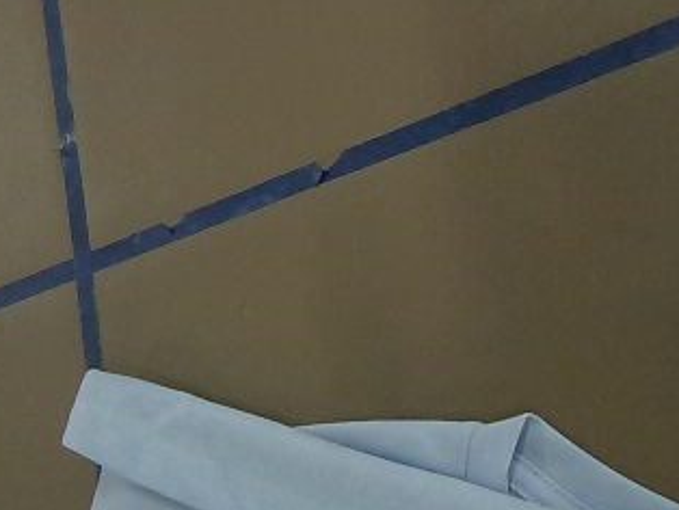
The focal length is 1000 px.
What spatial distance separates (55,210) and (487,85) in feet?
0.701

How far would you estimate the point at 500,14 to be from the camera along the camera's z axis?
362 mm

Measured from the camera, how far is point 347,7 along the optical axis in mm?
400

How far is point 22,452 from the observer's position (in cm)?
45.2

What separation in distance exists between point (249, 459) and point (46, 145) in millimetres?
188

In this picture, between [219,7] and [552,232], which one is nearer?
[552,232]

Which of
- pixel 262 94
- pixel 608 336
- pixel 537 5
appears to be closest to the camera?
pixel 608 336

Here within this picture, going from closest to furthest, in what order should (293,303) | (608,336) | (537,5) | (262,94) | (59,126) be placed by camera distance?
(608,336) < (537,5) < (293,303) < (262,94) < (59,126)

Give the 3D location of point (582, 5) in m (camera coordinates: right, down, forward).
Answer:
(0.085, -0.087, 0.345)

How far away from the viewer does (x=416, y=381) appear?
35.3 centimetres

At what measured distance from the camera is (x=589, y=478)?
0.313 metres

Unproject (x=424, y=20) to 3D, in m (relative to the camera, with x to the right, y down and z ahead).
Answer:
(0.032, -0.088, 0.379)

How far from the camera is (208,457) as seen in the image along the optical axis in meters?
0.391

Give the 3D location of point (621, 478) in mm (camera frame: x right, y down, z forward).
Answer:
(89, 71, 308)

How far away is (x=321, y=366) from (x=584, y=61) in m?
0.146

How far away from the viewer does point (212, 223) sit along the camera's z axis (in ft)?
1.368

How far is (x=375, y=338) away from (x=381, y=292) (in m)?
0.017

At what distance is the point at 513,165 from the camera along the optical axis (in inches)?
13.70

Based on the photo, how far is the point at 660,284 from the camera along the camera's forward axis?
12.29 inches

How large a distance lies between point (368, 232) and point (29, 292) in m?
0.177

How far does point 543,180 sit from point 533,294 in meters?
0.040

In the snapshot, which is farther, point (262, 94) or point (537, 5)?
point (262, 94)

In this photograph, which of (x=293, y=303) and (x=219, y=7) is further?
(x=219, y=7)
